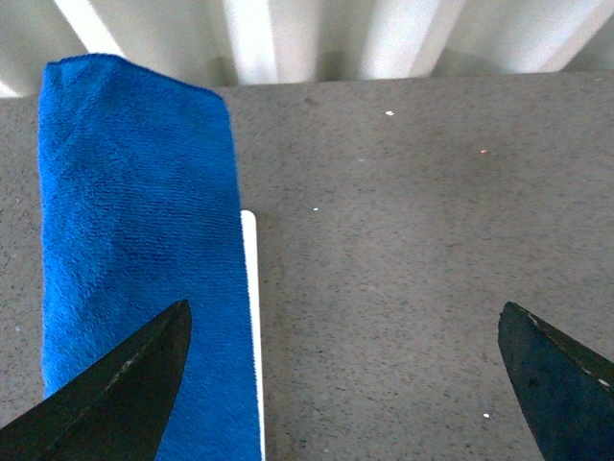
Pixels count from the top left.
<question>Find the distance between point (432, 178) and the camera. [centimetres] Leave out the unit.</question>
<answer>39.9</answer>
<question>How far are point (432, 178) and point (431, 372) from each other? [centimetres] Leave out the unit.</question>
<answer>19.2</answer>
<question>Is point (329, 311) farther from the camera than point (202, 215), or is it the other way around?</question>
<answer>point (329, 311)</answer>
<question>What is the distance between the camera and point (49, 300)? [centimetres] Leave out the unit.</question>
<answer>18.4</answer>
